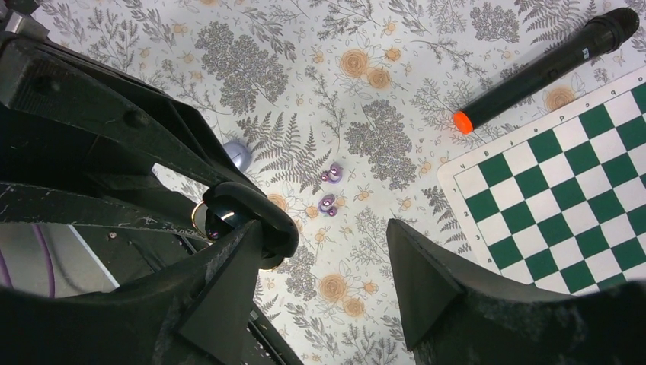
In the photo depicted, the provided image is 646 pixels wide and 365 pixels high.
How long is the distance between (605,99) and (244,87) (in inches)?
19.75

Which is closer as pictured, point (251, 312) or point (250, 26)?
point (250, 26)

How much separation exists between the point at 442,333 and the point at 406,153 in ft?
1.33

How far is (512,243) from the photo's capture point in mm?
462

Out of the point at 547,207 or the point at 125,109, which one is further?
the point at 547,207

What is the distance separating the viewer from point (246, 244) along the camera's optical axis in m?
0.12

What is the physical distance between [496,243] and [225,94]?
1.464 ft

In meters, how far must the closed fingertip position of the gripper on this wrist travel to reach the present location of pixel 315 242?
0.34

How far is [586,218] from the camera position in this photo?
45.2cm

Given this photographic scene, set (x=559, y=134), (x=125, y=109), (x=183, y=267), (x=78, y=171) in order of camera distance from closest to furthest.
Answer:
1. (x=183, y=267)
2. (x=125, y=109)
3. (x=78, y=171)
4. (x=559, y=134)

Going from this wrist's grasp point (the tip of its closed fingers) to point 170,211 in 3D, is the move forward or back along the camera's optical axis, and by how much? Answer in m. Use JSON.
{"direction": "forward", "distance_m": 0.030}

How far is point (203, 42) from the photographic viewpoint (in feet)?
1.59

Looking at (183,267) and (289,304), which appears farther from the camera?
(289,304)

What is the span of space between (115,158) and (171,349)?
154 millimetres

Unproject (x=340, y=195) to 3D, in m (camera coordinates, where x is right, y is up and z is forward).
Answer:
(0.021, -0.013, 0.478)

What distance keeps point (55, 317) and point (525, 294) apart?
3.04 inches

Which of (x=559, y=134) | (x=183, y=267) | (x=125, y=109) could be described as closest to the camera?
(x=183, y=267)

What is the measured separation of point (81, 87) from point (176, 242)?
1.354ft

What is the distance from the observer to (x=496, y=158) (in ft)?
1.50

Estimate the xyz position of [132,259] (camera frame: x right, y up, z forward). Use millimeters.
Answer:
(-298, -113, 502)

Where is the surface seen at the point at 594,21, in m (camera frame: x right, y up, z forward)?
(0.340, 0.209, 0.413)

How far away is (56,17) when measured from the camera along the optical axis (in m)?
0.50

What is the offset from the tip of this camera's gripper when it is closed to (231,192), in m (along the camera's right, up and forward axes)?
(-0.044, 0.015, 0.006)

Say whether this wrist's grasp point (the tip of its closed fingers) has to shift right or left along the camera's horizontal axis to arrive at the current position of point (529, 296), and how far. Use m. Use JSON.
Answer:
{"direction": "right", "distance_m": 0.039}

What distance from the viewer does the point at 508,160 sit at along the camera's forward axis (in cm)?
45.7

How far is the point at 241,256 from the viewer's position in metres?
0.12

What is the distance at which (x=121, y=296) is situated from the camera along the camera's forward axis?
64 millimetres
